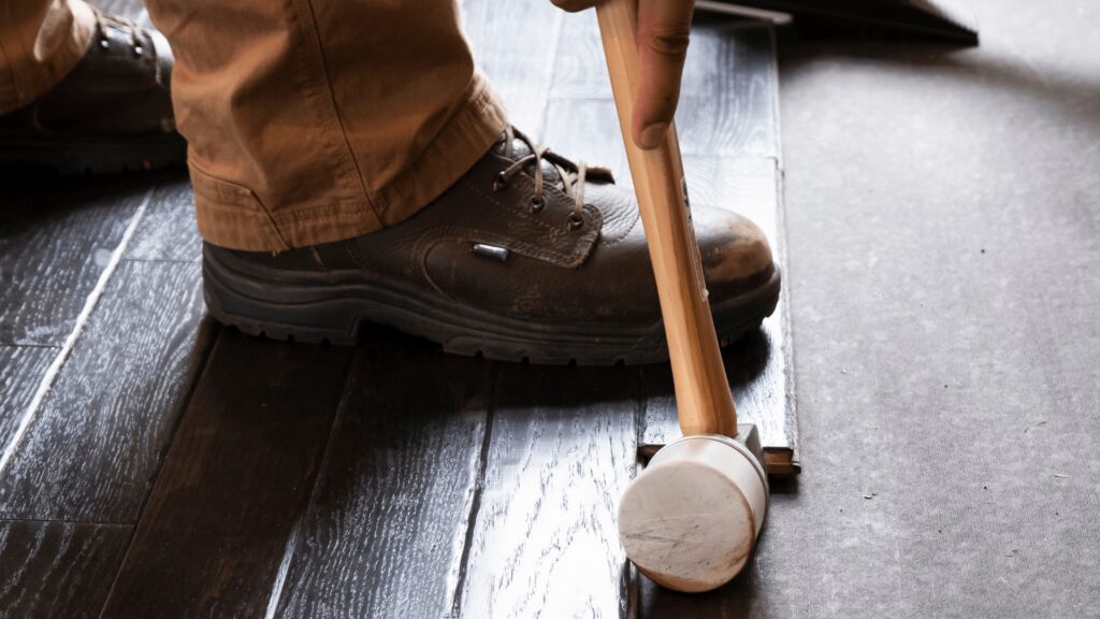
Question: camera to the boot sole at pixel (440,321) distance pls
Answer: approximately 93cm

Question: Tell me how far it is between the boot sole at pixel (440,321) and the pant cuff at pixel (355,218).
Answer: approximately 7cm

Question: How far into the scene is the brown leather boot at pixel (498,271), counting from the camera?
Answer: approximately 92cm

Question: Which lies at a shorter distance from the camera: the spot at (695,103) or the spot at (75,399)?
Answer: the spot at (75,399)

